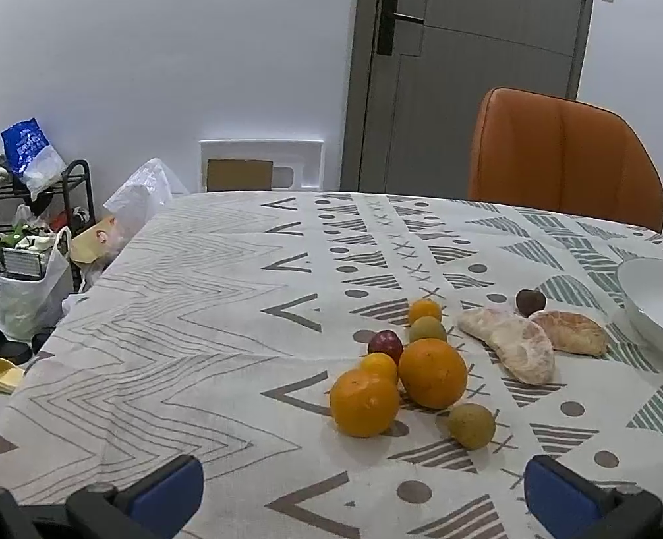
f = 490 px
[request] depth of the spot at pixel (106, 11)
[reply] 1.521 meters
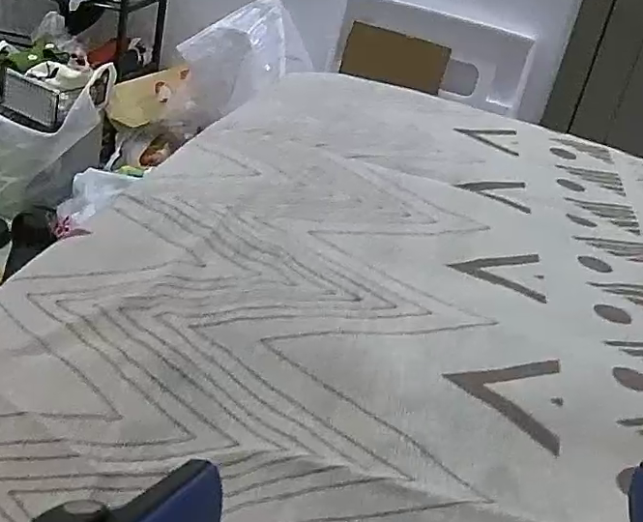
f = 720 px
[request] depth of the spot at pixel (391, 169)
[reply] 0.388 meters
